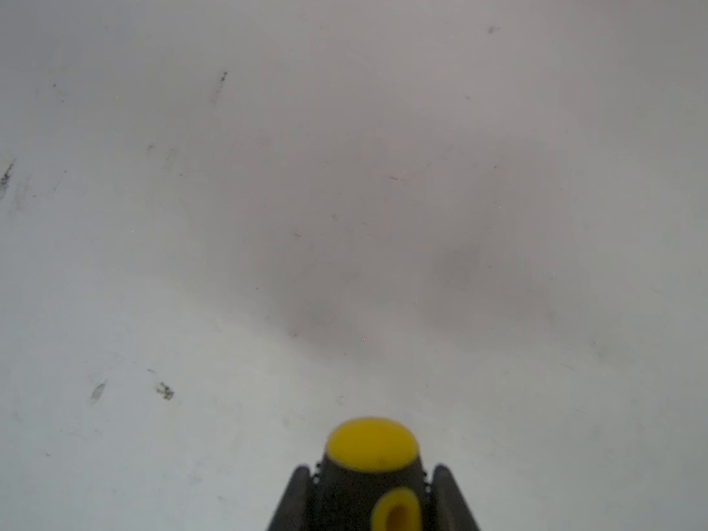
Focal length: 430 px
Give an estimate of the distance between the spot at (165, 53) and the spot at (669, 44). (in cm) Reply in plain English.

21.5 cm or so.

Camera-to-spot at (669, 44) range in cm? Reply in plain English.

I'd say 17.9 cm.

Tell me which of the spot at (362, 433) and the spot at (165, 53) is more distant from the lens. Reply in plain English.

It would be the spot at (165, 53).

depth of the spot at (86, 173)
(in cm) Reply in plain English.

Approximately 17.1 cm.

